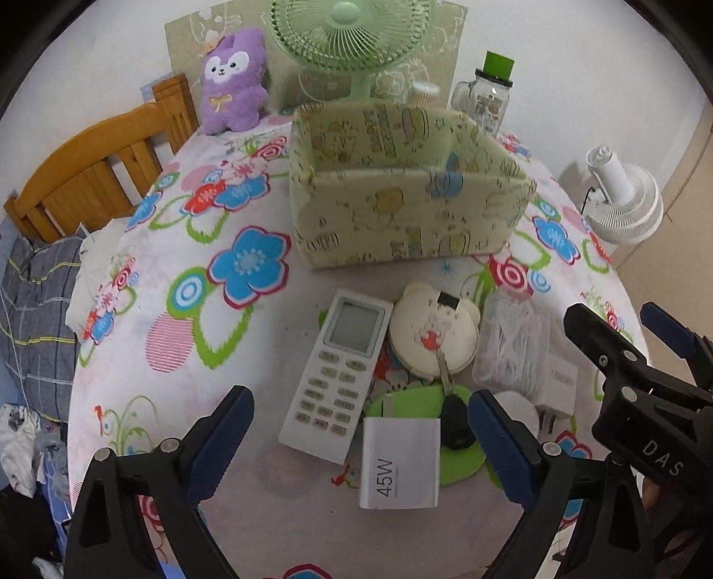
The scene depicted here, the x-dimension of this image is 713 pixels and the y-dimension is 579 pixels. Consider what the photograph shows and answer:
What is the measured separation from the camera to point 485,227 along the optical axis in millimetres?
213

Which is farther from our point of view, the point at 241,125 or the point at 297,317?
the point at 241,125

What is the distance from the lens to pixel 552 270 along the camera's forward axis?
25.8cm

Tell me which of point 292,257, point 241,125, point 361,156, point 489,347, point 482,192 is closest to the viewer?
point 482,192

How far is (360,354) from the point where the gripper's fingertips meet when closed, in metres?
0.054

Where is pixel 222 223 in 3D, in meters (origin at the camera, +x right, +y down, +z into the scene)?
(-0.152, -0.097, 0.265)

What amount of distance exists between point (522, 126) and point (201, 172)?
0.730 m

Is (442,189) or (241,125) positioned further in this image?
(241,125)

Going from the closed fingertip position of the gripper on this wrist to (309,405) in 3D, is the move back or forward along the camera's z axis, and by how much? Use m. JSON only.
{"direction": "forward", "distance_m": 0.033}

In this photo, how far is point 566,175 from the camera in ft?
1.997

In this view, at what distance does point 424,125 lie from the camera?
0.840ft

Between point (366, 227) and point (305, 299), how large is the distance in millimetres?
78

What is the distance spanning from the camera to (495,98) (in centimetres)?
32.8

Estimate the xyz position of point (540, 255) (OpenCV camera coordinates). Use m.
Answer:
(0.212, -0.065, 0.267)

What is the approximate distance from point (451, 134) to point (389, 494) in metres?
0.357

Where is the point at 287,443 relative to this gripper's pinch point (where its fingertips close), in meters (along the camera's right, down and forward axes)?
(-0.045, 0.048, 0.022)

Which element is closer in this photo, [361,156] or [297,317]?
[297,317]

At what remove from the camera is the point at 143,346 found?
7.58 inches

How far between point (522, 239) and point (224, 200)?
36.3 cm

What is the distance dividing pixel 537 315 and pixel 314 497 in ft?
0.766

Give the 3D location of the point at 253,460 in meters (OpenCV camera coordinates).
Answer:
(-0.074, 0.104, 0.161)

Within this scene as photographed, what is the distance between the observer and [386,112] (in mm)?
239

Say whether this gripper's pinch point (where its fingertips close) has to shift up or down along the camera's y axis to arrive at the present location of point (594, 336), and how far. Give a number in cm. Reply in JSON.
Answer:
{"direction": "up", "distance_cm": 2.4}

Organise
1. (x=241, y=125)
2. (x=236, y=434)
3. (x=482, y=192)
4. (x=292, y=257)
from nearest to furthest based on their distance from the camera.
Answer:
(x=236, y=434) < (x=482, y=192) < (x=292, y=257) < (x=241, y=125)

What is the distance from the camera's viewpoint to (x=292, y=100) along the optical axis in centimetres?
43.4

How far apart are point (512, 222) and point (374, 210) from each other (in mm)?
135

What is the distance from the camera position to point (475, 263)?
0.829 feet
